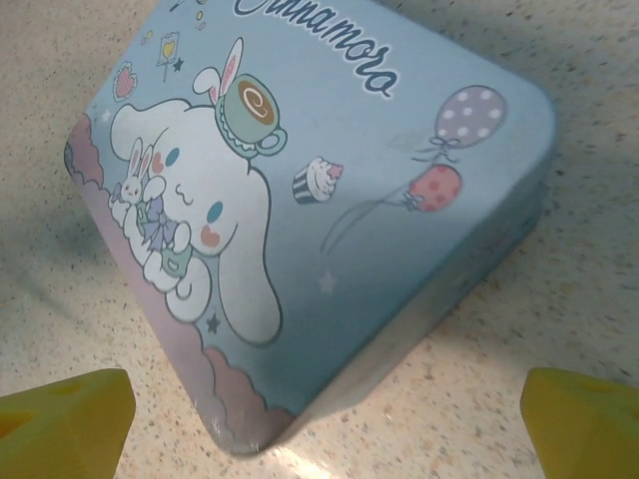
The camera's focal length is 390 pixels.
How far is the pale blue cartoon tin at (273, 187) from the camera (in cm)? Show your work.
Actual size ≈ 12.6 cm
Edges: (147, 314), (429, 32)
Size in pixels = √((429 - 147)² + (314 - 32)²) = 399 px
Depth = focal length · actual size / size in pixels = 390 · 12.6 / 399 = 12.3 cm
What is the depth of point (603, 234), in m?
0.142
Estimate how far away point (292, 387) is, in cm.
10.4
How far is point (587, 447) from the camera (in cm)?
7.2
